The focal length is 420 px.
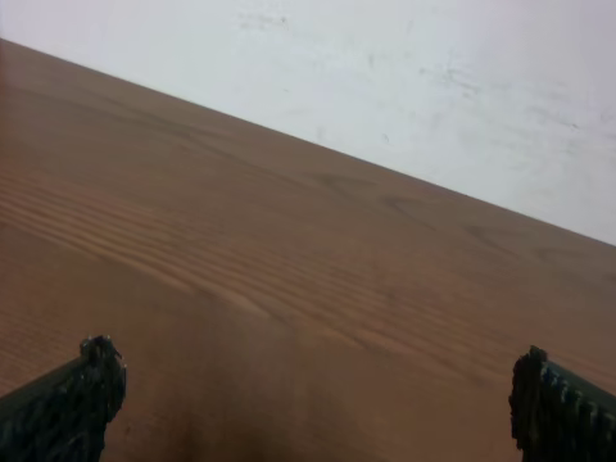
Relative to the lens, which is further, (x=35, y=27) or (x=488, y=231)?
(x=35, y=27)

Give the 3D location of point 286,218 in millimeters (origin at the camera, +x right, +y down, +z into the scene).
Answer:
(-22, -12, 430)

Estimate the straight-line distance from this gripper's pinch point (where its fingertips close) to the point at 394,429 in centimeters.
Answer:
20.3

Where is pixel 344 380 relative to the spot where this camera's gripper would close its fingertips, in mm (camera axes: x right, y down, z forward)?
(24, 69, 191)

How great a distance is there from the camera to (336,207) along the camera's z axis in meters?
0.477

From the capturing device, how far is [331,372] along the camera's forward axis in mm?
289

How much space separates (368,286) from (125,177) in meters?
0.258

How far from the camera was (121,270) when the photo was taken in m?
0.313

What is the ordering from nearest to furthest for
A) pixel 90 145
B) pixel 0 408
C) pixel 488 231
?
pixel 0 408, pixel 90 145, pixel 488 231

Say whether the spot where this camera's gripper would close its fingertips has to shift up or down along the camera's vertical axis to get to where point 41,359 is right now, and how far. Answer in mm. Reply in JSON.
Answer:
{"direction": "down", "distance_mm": 41}

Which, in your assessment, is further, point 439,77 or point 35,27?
point 35,27

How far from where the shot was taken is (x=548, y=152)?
0.556 meters

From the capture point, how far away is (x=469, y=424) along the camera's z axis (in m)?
0.285

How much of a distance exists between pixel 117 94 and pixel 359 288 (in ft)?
1.401

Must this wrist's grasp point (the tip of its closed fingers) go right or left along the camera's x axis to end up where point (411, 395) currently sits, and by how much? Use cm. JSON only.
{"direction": "right", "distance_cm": 7.2}

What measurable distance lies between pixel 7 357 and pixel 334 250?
0.264 meters

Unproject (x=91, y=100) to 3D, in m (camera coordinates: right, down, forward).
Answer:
(-0.272, -0.164, 0.526)

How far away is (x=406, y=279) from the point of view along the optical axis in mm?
400

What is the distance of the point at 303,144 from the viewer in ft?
1.953

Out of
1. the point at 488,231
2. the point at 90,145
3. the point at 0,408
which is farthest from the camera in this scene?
the point at 488,231

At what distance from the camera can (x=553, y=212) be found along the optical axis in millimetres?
600

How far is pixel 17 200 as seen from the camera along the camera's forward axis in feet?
1.125

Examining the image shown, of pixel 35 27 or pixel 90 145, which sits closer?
pixel 90 145

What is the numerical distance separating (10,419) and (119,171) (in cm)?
38.7

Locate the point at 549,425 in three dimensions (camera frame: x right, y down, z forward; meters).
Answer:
(0.048, 0.039, 0.081)

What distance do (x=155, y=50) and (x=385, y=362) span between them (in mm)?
516

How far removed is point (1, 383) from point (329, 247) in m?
0.270
